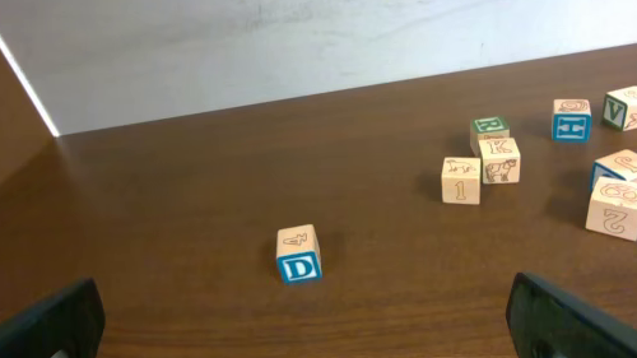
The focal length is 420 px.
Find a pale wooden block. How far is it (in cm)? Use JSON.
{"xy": [461, 168], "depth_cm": 35.0}
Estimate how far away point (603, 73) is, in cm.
49.7
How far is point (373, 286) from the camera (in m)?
0.30
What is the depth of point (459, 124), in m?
0.47
